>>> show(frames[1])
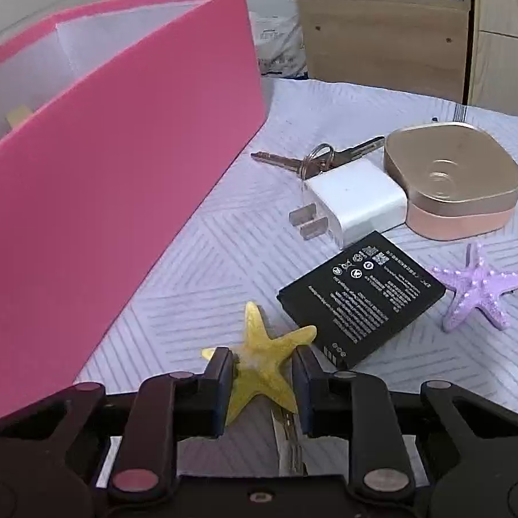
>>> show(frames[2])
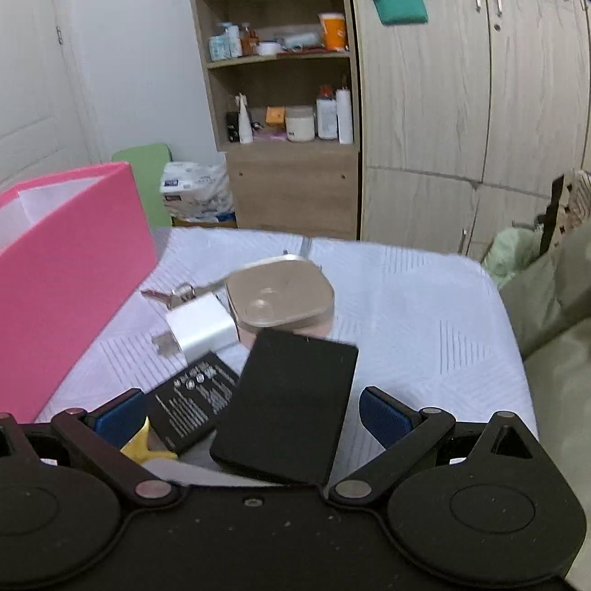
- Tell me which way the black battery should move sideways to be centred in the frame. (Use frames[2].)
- Right
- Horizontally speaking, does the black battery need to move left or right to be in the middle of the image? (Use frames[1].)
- Left
